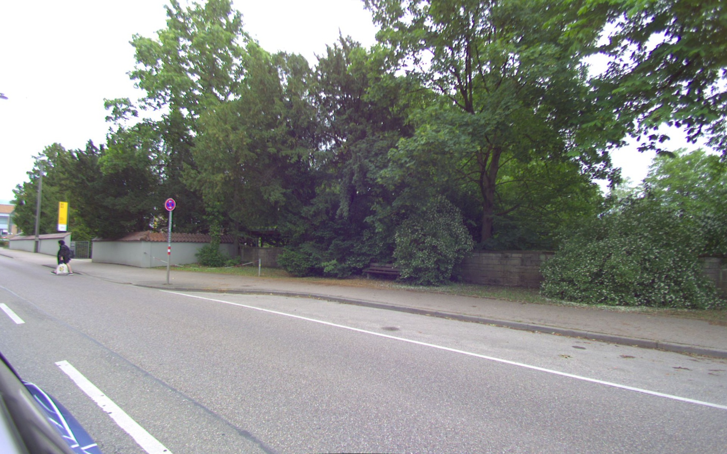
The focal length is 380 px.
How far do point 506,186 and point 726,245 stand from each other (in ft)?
31.0

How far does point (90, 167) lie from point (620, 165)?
90.4 ft

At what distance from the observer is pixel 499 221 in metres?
15.2

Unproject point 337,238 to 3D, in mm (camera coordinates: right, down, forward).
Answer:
(-870, 540, 16613)

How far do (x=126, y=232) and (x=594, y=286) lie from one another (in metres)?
24.2

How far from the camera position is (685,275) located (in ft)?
30.4

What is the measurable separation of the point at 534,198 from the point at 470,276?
4732 millimetres

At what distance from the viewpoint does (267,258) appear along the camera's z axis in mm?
23629

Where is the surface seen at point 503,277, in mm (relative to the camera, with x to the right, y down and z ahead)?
(5367, 1859, 13943)

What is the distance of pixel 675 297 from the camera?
9137 mm

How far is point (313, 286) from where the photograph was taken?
1308cm

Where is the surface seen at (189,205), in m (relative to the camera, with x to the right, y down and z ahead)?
(-11.01, -1.31, 24.75)

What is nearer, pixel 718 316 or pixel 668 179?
pixel 718 316

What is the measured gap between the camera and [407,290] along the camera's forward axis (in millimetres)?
12224

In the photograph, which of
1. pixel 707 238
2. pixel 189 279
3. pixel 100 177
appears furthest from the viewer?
pixel 100 177

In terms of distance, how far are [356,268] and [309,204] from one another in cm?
367

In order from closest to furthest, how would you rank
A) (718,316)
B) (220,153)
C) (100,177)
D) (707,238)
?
(718,316) < (707,238) < (220,153) < (100,177)

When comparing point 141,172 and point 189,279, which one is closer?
point 189,279

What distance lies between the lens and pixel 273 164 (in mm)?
16042

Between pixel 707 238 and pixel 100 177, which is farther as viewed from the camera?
pixel 100 177

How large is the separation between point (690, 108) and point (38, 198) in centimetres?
5194

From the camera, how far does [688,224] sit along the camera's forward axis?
11360 mm

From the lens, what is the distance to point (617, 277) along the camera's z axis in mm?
9495
